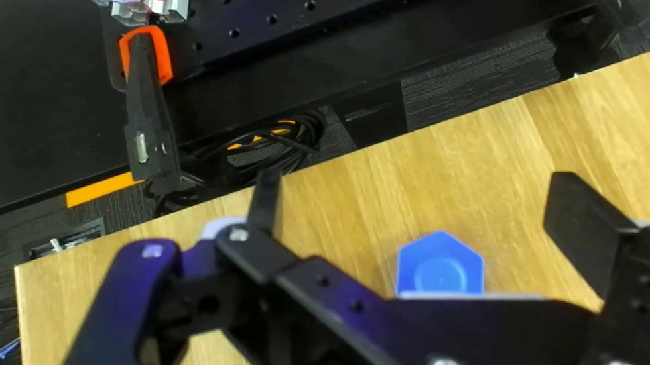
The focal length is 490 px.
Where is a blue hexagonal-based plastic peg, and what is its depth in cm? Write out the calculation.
Position in the image: (440, 264)
Edges: (398, 264), (483, 261)
Size in the image = √((483 − 398)² + (264 − 261)²) = 85 px
True size ≈ 4.4 cm
Distance from the camera = focal length × true size / size in the image = 490 × 4.4 / 85 = 25.4 cm
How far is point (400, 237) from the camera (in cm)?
28.0
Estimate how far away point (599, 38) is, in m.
0.293
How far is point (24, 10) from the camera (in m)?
0.371
